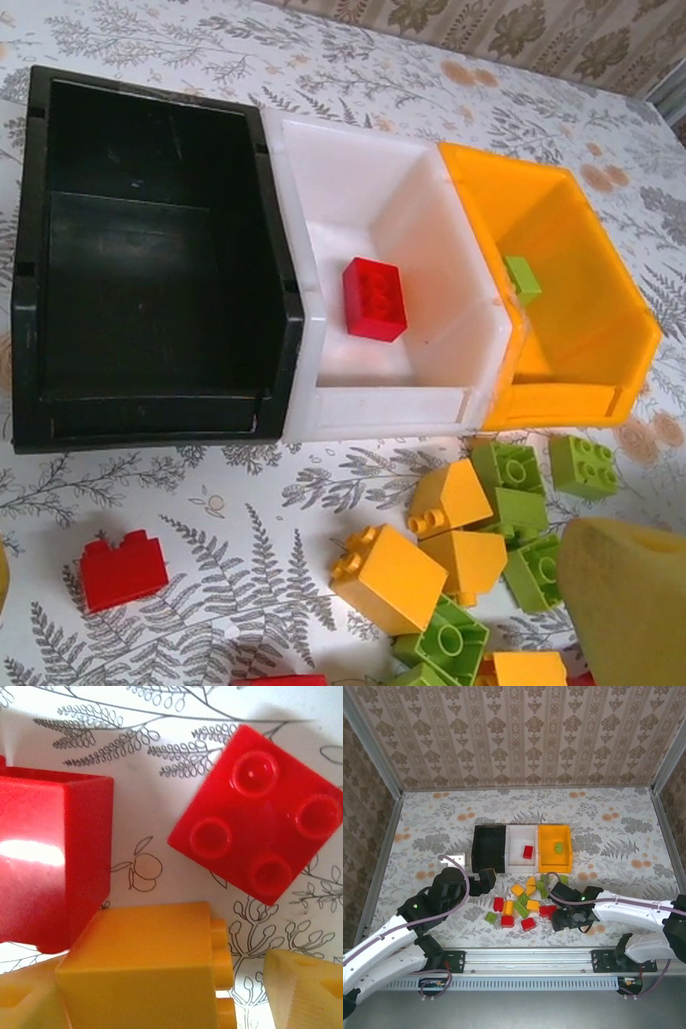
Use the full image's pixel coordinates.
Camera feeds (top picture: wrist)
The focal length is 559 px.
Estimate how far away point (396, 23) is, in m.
0.608
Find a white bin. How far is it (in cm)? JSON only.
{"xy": [409, 215], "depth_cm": 36.8}
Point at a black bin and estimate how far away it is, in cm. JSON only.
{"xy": [153, 286], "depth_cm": 32.2}
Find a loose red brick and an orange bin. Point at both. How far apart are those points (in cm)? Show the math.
Loose red brick: pixel (125, 571), depth: about 21.8 cm
Orange bin: pixel (588, 344), depth: about 37.8 cm
Gap across the image: about 28.8 cm
Depth gap = 37.8 - 21.8 = 16.0 cm
Straight-line distance = sqrt(gap across the image^2 + depth gap^2) = sqrt(28.8^2 + 16.0^2) = 32.9 cm
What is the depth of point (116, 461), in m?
0.269
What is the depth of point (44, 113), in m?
0.256
